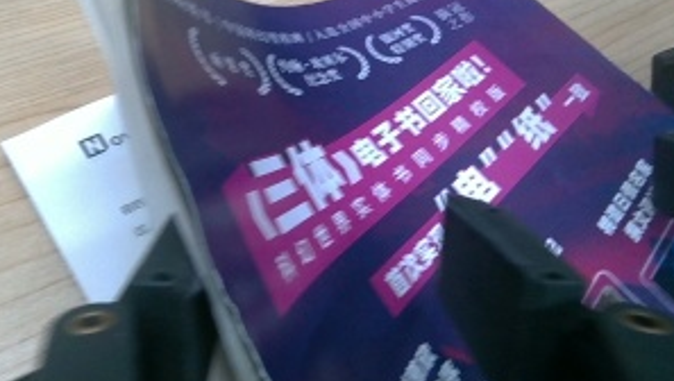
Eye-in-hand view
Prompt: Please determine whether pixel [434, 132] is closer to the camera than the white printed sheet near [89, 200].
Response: no

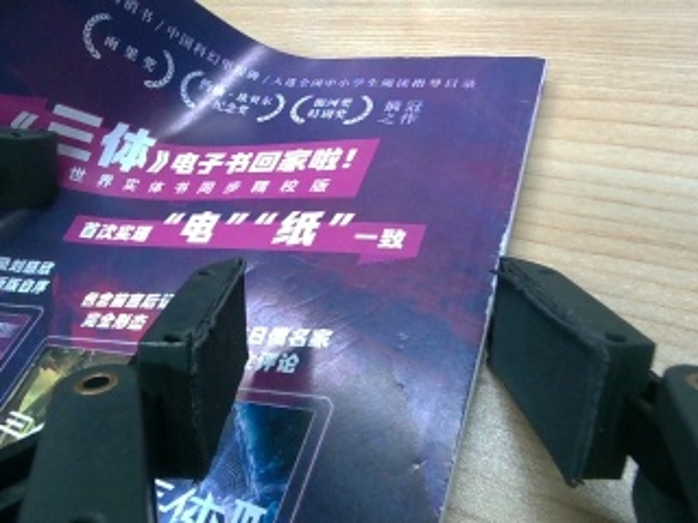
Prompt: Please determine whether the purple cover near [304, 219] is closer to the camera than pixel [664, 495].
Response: no

